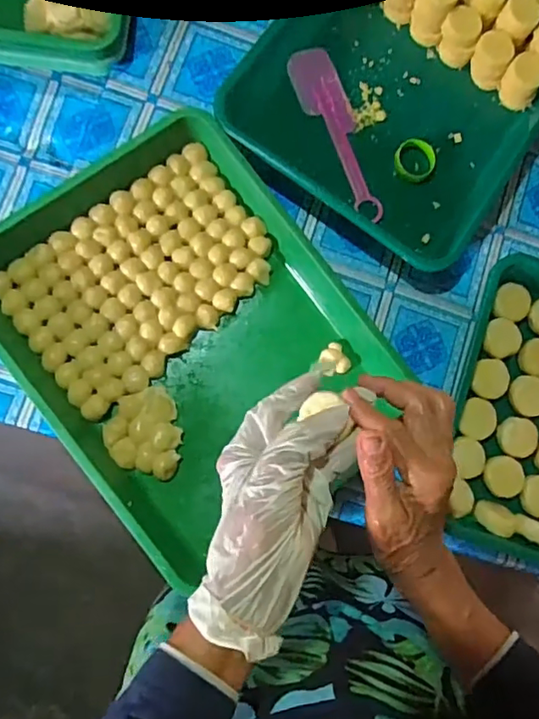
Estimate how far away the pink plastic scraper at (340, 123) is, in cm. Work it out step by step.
Opposite edges: (303, 50), (374, 223)
Real size across the line of sight ≈ 19.4 cm
Apparent size = √((374 − 303)² + (223 − 50)²) = 187 px
Focal length ≈ 550 px
Distance from the camera = focal length × real size / apparent size = 550 × 19.4 / 187 = 57.1 cm
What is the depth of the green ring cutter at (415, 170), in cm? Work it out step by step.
Opposite edges: (415, 138), (415, 184)
Real size across the line of sight ≈ 4.8 cm
Apparent size = 184 − 138 = 46 px
Distance from the camera = focal length × real size / apparent size = 550 × 4.8 / 46 = 57.4 cm
